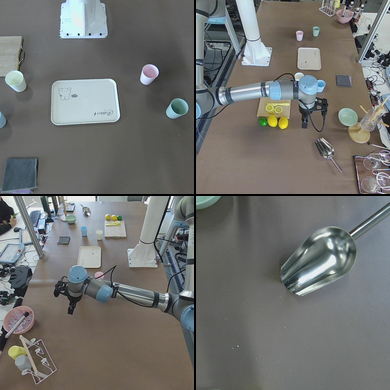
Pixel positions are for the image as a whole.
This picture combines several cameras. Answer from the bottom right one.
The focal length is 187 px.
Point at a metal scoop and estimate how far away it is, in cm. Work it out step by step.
Pixel: (319, 262)
Opposite edges: (323, 228), (355, 260)
Apparent span = √((355 − 323)² + (260 − 228)²) = 45 px
Real span ≈ 8.7 cm
Depth = focal length × real span / apparent span = 187 × 8.7 / 45 = 36.2 cm
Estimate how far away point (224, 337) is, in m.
0.380
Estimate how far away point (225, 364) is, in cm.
37.8
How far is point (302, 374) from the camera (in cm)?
37.9
